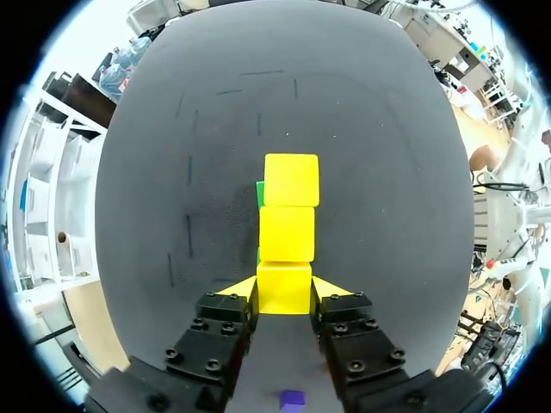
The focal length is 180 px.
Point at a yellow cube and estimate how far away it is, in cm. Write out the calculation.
Location: (291, 174)
Opposite edges: (265, 179), (319, 180)
Size in the image = √((319 - 265)² + (180 - 179)²) = 54 px
Physical size ≈ 3.0 cm
Distance = focal length × physical size / size in the image = 180 × 3.0 / 54 = 10.0 cm
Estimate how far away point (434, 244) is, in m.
0.188
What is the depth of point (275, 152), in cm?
19.1
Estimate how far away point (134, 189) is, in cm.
18.4
